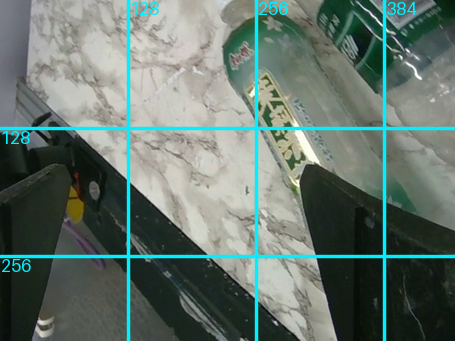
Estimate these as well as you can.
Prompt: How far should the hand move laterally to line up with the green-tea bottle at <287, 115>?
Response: 0.062 m to the right to line up with the green-tea bottle at <287, 115>.

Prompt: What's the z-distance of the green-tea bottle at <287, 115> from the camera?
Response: The depth is 0.254 m.

